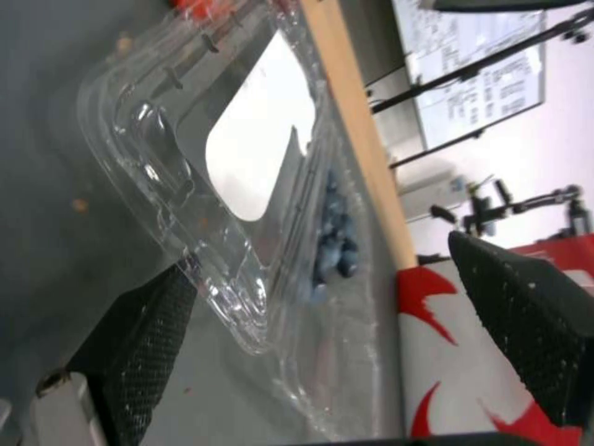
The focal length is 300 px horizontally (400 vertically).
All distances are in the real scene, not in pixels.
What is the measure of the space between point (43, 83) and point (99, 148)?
2.2cm

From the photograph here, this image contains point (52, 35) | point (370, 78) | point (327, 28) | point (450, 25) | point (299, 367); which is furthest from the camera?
point (370, 78)

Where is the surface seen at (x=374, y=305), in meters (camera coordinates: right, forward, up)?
(0.102, 0.392, -0.077)

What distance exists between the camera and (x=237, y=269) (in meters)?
0.17

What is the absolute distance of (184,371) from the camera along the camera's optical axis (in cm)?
12.6

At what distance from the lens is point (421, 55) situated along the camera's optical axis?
2.30 m

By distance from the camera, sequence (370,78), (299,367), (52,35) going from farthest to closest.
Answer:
(370,78), (299,367), (52,35)

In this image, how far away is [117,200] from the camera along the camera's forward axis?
0.378 ft

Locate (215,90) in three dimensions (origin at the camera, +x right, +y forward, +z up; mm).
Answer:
(-49, 179, 61)

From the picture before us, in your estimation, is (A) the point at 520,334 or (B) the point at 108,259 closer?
(A) the point at 520,334

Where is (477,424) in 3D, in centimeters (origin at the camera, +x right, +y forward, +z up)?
(22.7, 37.2, -18.5)

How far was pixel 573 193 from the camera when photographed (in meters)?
1.09

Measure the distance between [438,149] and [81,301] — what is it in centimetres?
299.4

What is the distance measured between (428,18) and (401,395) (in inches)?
90.39

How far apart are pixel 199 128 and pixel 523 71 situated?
2808 mm

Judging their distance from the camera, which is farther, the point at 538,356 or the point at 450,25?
the point at 450,25

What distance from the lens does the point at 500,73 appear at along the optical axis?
2.24 m

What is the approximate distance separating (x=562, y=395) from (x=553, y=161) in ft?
10.99

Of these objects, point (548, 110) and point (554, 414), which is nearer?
point (554, 414)

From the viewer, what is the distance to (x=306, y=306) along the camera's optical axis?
0.753ft

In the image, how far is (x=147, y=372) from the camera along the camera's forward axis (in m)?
0.08

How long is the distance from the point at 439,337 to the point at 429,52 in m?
2.29

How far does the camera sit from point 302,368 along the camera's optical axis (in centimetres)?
20.9
